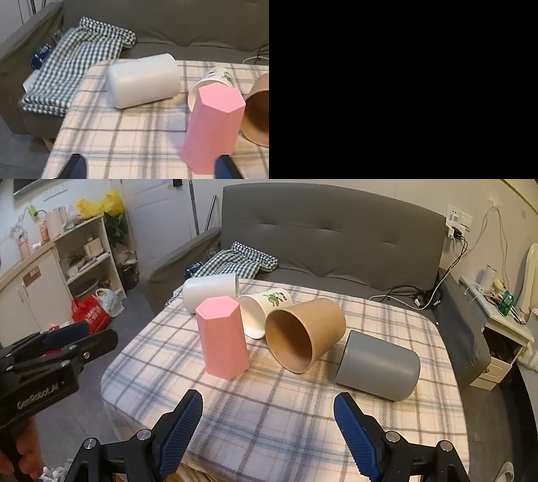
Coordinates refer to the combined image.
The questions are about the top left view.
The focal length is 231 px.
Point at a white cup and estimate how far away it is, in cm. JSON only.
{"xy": [144, 79], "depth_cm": 32.4}
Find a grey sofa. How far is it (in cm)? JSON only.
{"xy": [181, 11], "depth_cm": 94.1}
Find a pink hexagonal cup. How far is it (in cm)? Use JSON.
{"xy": [213, 128], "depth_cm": 22.2}
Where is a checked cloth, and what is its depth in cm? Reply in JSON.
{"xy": [80, 62], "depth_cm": 77.6}
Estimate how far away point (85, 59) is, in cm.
78.4
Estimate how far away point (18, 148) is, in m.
0.902
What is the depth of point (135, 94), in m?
0.328
